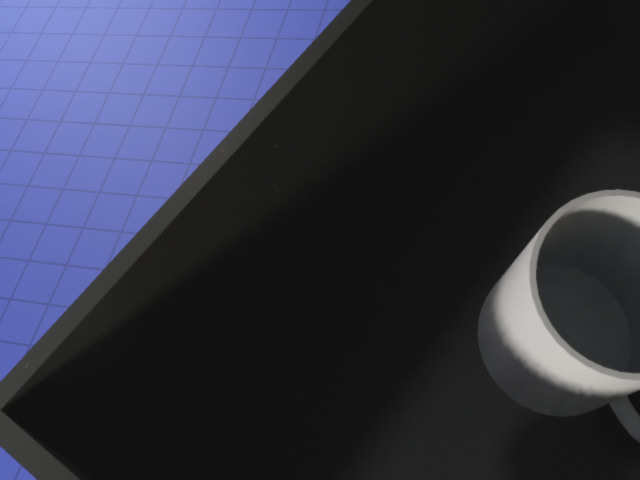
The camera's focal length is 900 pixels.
Measure how far pixel (x=532, y=222) and pixel (x=164, y=10) are from each other. (Unit: centimeters) Digits only. -> 44.1
Measure how far pixel (x=89, y=388) and pixel (x=453, y=243) are from each other. (Unit: centimeters) Digits only. -> 30.6
Measure how far pixel (x=588, y=189) and pixel (x=460, y=51) are from each other. (Unit: centimeters) Digits only. -> 14.5
Between pixel (x=164, y=10) and pixel (x=317, y=442), which is further from where the shot was taken? -> pixel (x=164, y=10)
